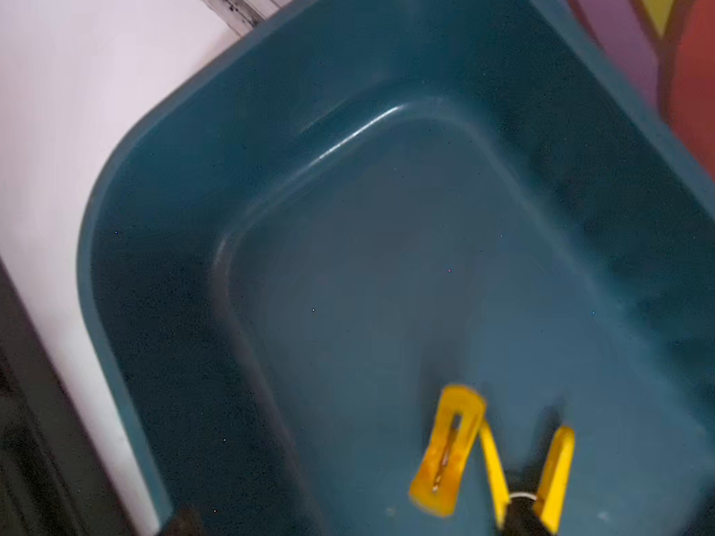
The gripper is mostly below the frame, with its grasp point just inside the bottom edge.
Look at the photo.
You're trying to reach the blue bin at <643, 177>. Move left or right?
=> I'm going with right.
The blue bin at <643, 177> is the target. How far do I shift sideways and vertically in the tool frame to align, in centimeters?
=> It's 7.8 cm right and 5.3 cm up.
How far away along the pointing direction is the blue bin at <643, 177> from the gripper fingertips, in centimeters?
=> About 6.1 cm along the axis.
